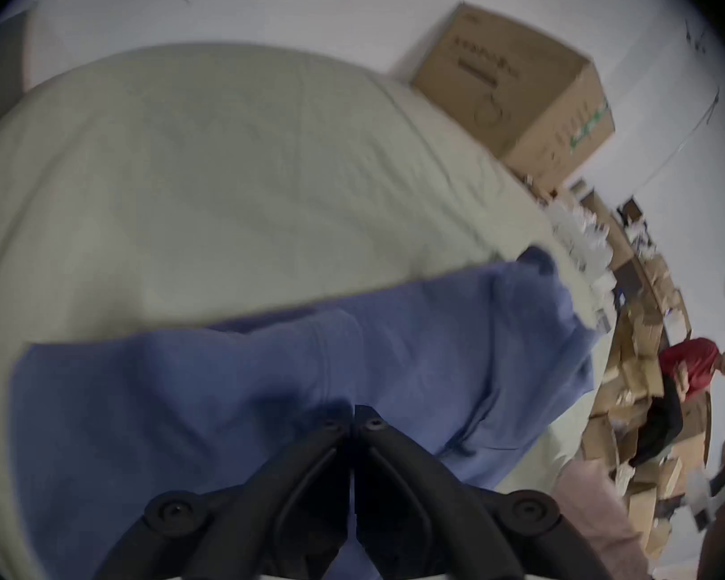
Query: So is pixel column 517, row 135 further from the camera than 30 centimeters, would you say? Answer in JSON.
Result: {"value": true}
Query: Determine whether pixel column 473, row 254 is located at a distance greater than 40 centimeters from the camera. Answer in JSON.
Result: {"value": false}
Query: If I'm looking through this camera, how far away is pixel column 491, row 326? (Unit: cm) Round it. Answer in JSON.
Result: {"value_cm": 19}
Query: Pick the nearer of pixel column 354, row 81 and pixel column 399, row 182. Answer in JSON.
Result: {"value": "pixel column 399, row 182"}
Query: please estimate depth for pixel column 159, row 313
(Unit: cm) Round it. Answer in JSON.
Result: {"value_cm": 10}
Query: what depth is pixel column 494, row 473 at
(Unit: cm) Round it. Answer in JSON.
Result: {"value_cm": 13}
